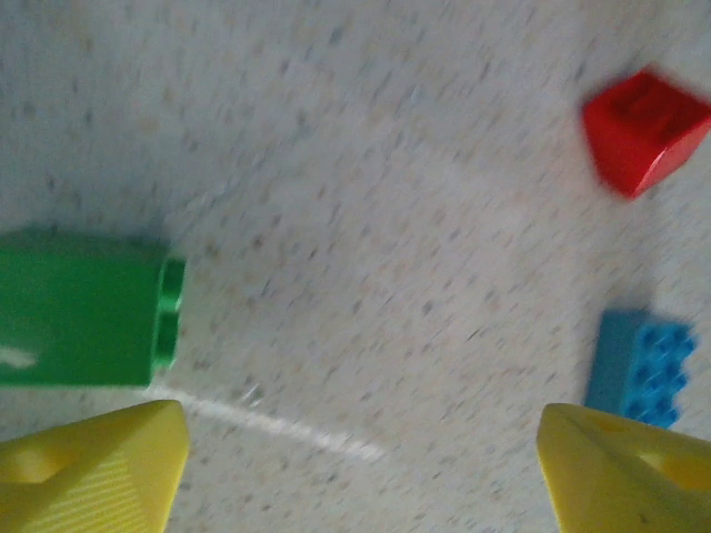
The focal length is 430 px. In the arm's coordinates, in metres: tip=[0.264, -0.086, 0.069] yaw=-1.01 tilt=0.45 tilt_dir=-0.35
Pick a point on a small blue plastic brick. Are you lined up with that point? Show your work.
Small blue plastic brick: pixel (638, 376)
Where the gripper would land: (300, 333)
Offset right in the picture ≈ 0.136 m
Offset up in the picture ≈ -0.028 m
Picture right, in the arm's axes = (cos(yaw), sin(yaw)) = (cos(-1.01), sin(-1.01)) = (0.532, -0.847)
Picture up, in the arm's axes = (-sin(yaw), cos(yaw)) = (0.847, 0.532)
Move = offset right × picture right + offset up × picture up = 0.136 × (0.532, -0.847) + (-0.028) × (0.847, 0.532) = (0.049, -0.130) m
Target = tip + move = (0.264, -0.086) + (0.049, -0.130) = (0.313, -0.216) m
Distance to move = √(0.049² + (-0.130)²) = 0.139 m
Lined up (within 0.02 m)? 0.139 ≥ 0.02, so no
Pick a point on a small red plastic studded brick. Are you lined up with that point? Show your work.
Small red plastic studded brick: pixel (646, 124)
Where the gripper would land: (300, 333)
Offset right in the picture ≈ 0.120 m
Offset up in the picture ≈ 0.070 m
Picture right, in the arm's axes = (cos(yaw), sin(yaw)) = (cos(-1.01), sin(-1.01)) = (0.532, -0.847)
Picture up, in the arm's axes = (-sin(yaw), cos(yaw)) = (0.847, 0.532)
Move = offset right × picture right + offset up × picture up = 0.120 × (0.532, -0.847) + 0.070 × (0.847, 0.532) = (0.123, -0.064) m
Target = tip + move = (0.264, -0.086) + (0.123, -0.064) = (0.387, -0.150) m
Distance to move = √(0.123² + (-0.064)²) = 0.139 m
Lined up (within 0.02 m)? 0.139 ≥ 0.02, so no
